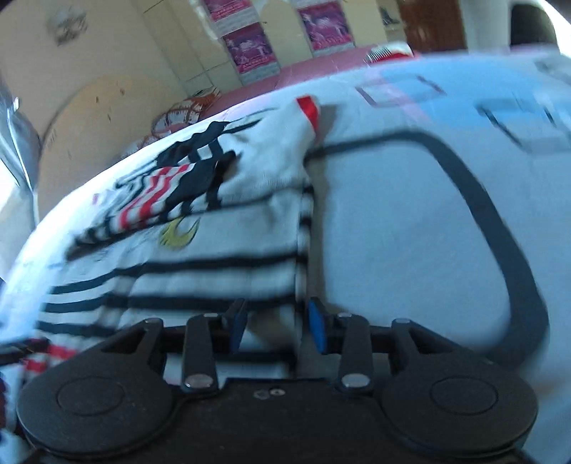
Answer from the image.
Query: From where the camera stands, is pixel <98, 100> or pixel <383, 132> closer? Tell me briefly.
Result: Pixel <383, 132>, I think.
Query: Where along the depth axis is pixel <324, 38>, counting from the camera, in cm? Tell me briefly.
Result: About 194.3 cm from the camera.
Query: Depth estimate for pixel <213, 198>, please. Report lengths in cm. Tell me briefly.
Result: About 25.7 cm.
Query: So how far away from us is pixel <413, 183> in this picture, in cm? Tell me briefly.
Result: Close to 18.7 cm.
Query: distance camera pixel <347, 36>
Report lengths in cm. Answer in a sentence.
Result: I'd say 191.0 cm.
Query: What's the camera's distance to pixel <203, 243>, in cm? Tell me briefly.
Result: Looks like 22.3 cm.
